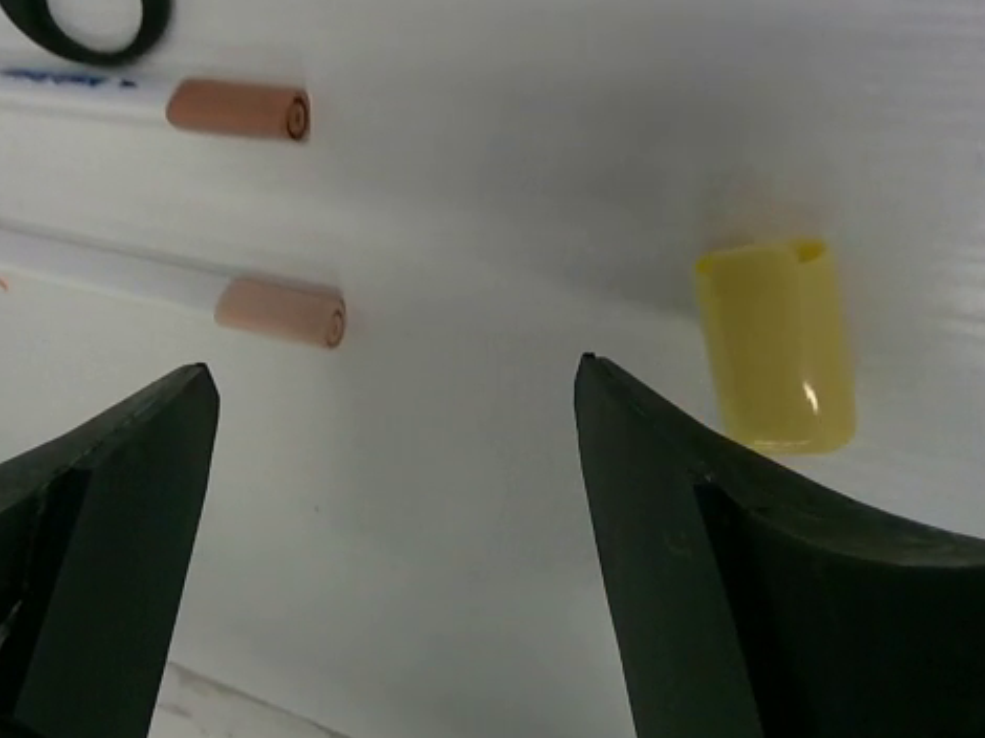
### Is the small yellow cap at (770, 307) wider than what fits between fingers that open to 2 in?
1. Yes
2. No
2. No

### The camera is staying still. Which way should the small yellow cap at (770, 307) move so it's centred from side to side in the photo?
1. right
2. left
2. left

